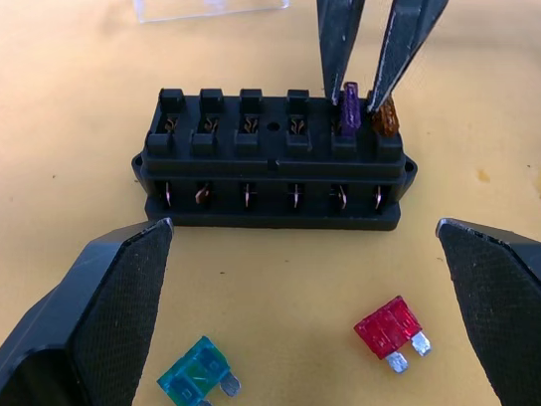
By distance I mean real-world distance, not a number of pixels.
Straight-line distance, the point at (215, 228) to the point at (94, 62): 13.4 cm.
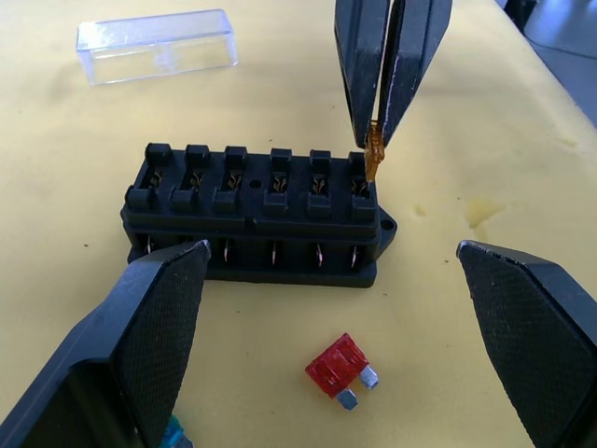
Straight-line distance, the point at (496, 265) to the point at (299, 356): 7.5 cm.
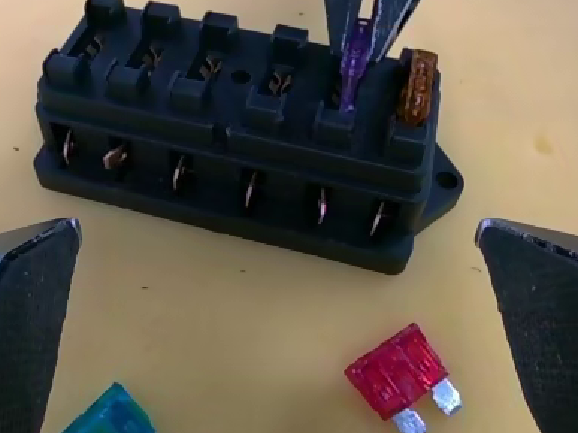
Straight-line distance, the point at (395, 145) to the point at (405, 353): 4.4 cm.
